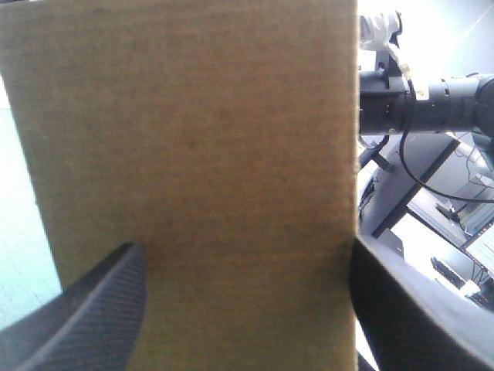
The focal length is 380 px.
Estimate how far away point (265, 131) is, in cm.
10.6
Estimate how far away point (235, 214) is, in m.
0.11
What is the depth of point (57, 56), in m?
0.10
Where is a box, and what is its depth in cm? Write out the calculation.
Location: (194, 154)
Edges: (33, 185), (355, 185)
Size in pixels = 355 − 33 = 322 px
Physical size ≈ 9.4 cm
Depth = focal length × physical size / size in pixels = 380 × 9.4 / 322 = 11.1 cm
